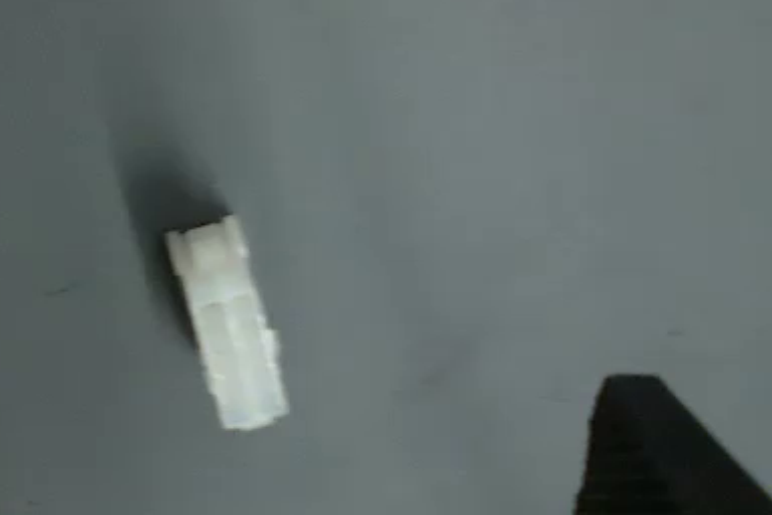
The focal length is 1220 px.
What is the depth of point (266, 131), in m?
0.195
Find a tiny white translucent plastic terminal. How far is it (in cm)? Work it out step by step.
Location: (236, 336)
Opposite edges: (202, 227), (261, 426)
Span in the image = √((261 − 202)² + (426 − 227)²) = 208 px
Real span ≈ 3.2 cm
Distance = focal length × real span ÷ span in the image = 1220 × 3.2 ÷ 208 = 18.8 cm
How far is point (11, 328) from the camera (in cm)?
20.0
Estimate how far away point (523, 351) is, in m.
0.215
